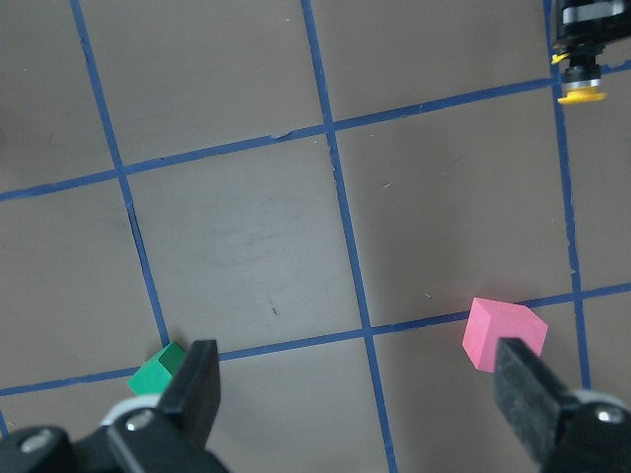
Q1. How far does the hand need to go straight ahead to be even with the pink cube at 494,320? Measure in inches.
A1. about 11.3 inches

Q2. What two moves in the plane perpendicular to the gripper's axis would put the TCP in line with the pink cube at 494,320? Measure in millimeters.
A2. right 152 millimeters, then down 107 millimeters

